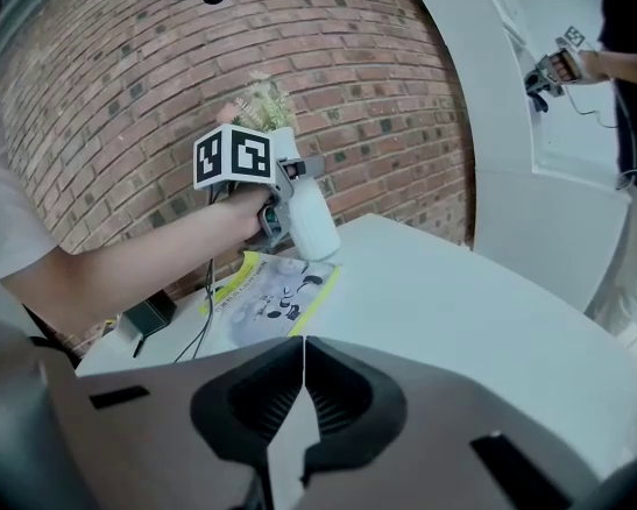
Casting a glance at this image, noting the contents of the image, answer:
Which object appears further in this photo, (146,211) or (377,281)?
(146,211)

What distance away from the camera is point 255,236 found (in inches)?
10.29

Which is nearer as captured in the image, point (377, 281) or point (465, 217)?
point (377, 281)

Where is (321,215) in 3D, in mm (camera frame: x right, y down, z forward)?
(7, -70, 313)

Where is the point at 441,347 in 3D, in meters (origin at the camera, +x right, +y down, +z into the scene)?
(0.125, 0.092, 0.146)

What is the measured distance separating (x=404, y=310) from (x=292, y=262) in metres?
0.218

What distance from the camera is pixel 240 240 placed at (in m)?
0.236

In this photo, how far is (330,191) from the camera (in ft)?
1.568

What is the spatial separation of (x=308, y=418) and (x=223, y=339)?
0.180m

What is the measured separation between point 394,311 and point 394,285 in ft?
0.148

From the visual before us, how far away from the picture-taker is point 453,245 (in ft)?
0.861

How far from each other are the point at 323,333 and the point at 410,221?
570 millimetres

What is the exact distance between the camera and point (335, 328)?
0.685ft

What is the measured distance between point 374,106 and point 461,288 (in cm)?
52.8

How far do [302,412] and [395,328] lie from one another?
0.430 feet

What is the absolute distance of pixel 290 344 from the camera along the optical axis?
0.316 ft

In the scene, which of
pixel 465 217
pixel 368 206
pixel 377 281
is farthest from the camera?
pixel 465 217

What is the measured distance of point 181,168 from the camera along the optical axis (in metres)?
0.333

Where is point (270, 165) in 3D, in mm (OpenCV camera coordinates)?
(-57, -108, 195)

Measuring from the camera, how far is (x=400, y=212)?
582mm

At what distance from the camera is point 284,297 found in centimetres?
26.5

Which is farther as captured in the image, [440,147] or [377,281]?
[440,147]

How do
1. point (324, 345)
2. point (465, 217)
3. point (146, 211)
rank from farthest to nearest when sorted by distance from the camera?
point (465, 217) > point (146, 211) > point (324, 345)
